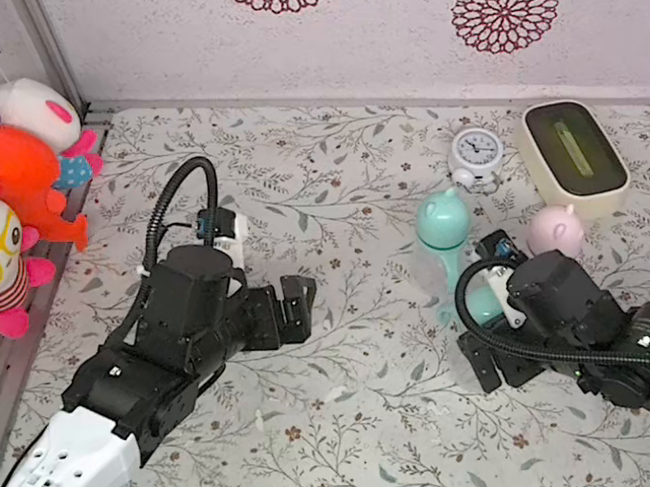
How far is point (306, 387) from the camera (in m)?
0.92
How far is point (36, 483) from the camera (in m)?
0.48
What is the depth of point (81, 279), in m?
1.02
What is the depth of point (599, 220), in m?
1.08
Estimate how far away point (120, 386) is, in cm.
55.0
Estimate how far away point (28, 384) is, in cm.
93.0
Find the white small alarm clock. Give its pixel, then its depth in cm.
(477, 151), 112.8 cm
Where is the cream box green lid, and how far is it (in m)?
(568, 158), 1.088 m
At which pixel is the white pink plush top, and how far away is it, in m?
(16, 100), 0.957 m
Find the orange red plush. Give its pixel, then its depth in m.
(20, 169), 0.924 m
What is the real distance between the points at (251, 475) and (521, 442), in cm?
32.8
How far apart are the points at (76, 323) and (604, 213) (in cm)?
77.4
